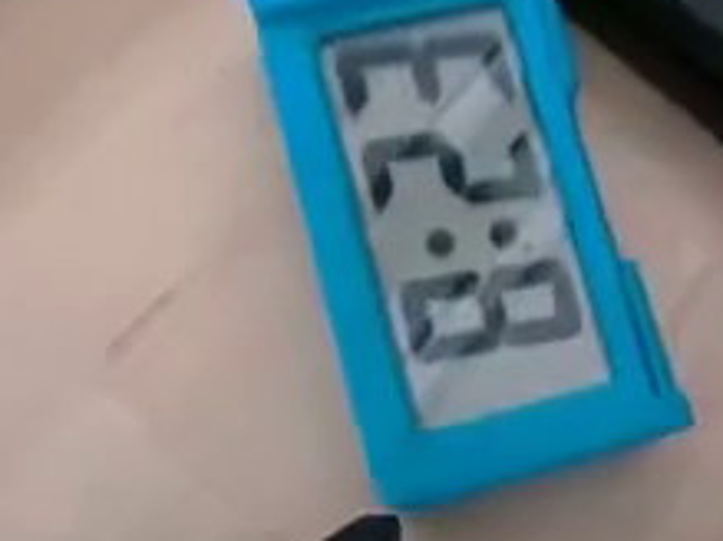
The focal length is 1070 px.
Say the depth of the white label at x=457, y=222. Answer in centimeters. Around 12.0 centimeters
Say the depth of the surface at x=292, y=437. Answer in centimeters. Around 12.4 centimeters
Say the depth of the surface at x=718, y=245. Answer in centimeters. Around 12.6 centimeters
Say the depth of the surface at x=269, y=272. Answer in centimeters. Around 12.8 centimeters
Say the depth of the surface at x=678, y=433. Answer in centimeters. Around 12.0 centimeters
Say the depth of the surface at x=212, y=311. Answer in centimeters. Around 12.8 centimeters
